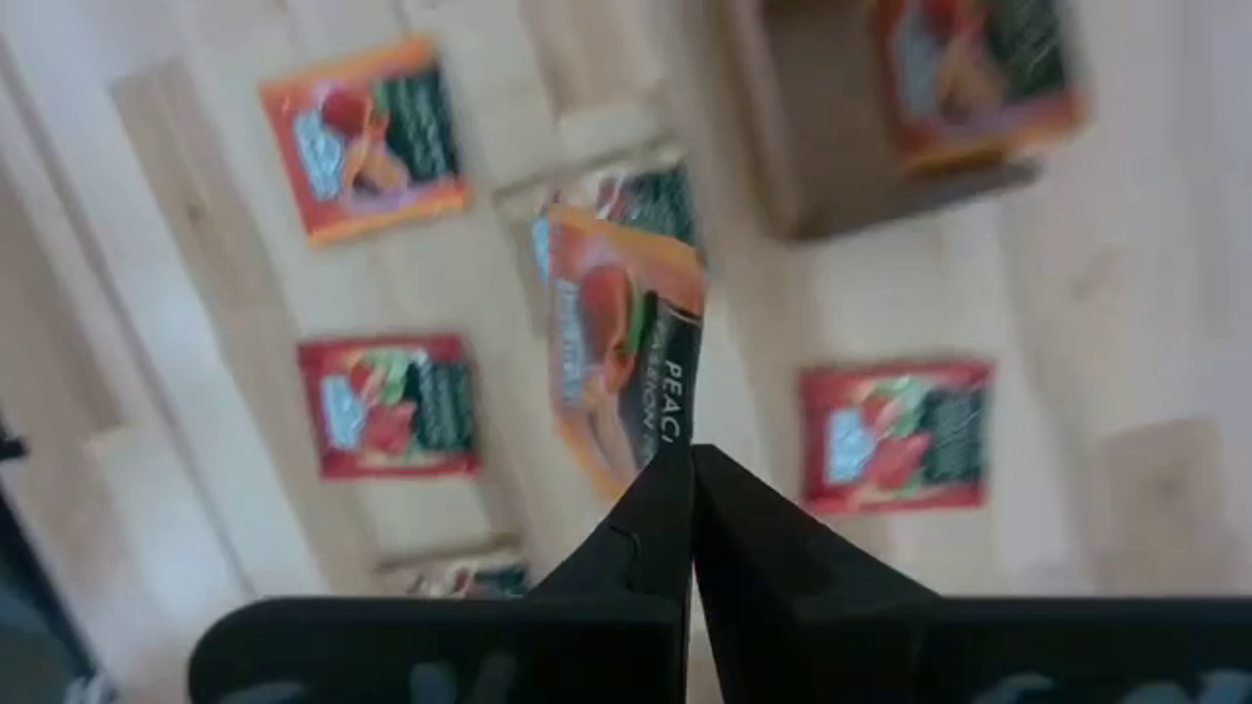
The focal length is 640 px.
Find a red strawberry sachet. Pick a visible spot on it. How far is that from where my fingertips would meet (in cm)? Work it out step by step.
Where the fingertips would meet: pixel (690, 465), depth ≈ 10.9 cm
Red strawberry sachet: pixel (893, 413), depth ≈ 25.8 cm
Ahead = object depth - fingertip depth = 25.8 - 10.9 = 14.9 cm
Right of the fingertips ≈ 9.7 cm
Down from the fingertips ≈ 0.4 cm
Straight-line distance = sqrt(ahead^2 + right^2 + down^2) = sqrt(14.9^2 + 9.7^2 + 0.4^2) = 17.8 cm
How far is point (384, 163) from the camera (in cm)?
25.8
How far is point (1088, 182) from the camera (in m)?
0.24
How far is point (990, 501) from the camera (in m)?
0.27
